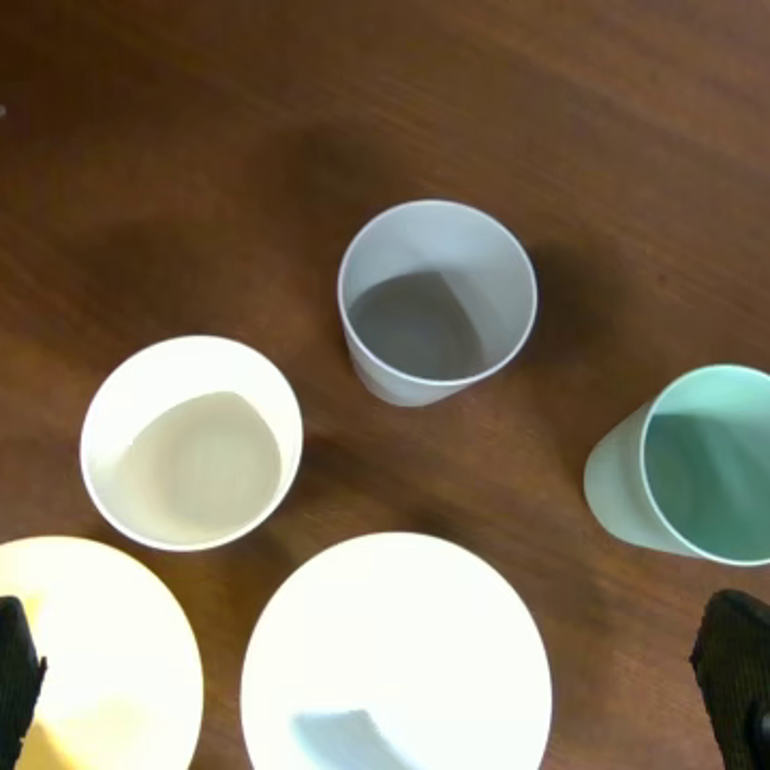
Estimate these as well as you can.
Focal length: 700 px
**What's the horizontal offset of the white cup at pixel (437, 274) from the tool tip in this view?**
1.2 in right

**How far forward is the green cup at pixel (711, 467), measured from the fingertips along where the gripper points?**
8.2 in

**Give me the side offset to the green cup at pixel (711, 467), measured from the fingertips.**
6.3 in right

